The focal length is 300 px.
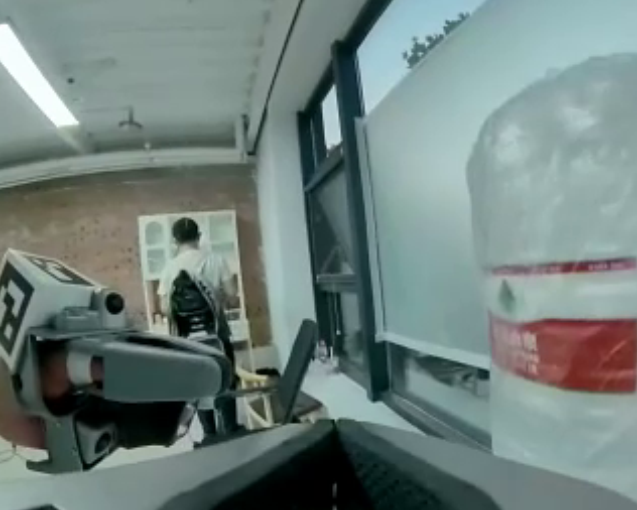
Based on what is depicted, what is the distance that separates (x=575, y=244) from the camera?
0.583 ft

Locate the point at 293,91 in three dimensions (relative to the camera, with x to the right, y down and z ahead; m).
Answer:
(-0.216, -1.348, 2.353)

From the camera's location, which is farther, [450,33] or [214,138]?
[214,138]

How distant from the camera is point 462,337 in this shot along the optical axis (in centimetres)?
108.9

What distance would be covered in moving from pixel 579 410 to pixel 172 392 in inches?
11.45

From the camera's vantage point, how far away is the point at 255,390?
4.515ft

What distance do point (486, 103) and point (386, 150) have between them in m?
0.67

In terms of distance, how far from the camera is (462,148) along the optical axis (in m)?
1.01

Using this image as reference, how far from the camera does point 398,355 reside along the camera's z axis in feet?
5.43

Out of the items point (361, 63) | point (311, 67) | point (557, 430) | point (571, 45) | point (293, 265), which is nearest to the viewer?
point (557, 430)

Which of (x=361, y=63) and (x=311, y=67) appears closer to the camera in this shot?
(x=361, y=63)

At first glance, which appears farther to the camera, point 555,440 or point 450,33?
point 450,33

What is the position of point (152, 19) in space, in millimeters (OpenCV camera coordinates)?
(-1089, -1536, 1578)

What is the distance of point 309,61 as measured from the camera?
1.96 metres

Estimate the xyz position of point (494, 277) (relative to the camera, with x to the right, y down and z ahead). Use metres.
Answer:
(0.166, 0.020, 0.259)

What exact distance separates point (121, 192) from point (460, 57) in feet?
11.11

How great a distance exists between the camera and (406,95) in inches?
50.86

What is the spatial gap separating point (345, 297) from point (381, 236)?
0.77 metres

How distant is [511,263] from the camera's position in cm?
23.4

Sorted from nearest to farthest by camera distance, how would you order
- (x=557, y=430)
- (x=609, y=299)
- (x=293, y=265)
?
(x=609, y=299) < (x=557, y=430) < (x=293, y=265)

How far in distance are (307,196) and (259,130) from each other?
1.06 m

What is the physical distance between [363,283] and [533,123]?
1.52 m

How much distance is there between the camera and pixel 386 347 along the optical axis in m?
1.70
